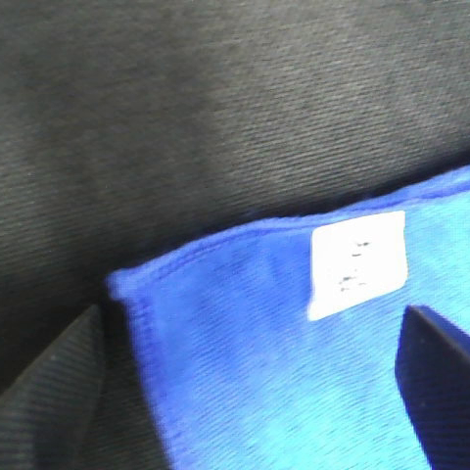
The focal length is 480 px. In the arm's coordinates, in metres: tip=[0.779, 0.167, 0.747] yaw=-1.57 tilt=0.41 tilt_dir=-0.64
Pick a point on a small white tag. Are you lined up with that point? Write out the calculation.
Small white tag: pixel (358, 264)
Spot straight below the gripper: (240, 327)
Offset right in the image ~ 0.035 m
Offset up in the image ~ 0.016 m
Image right, in the arm's axes = (cos(yaw), sin(yaw)) = (cos(-1.57), sin(-1.57)) = (0.001, -1.000)
Image up, in the arm's axes = (-sin(yaw), cos(yaw)) = (1.000, 0.001)
Move = offset right * image right + offset up * image up = 0.035 * (0.001, -1.000) + 0.016 * (1.000, 0.001) = (0.016, -0.035) m
New position = tip + move = (0.779, 0.167) + (0.016, -0.035) = (0.795, 0.132) m
Distance to move = sqrt(0.016**2 + (-0.035)**2) = 0.038 m
Lined up (within 0.02 m)? 0.038 >= 0.02, so no
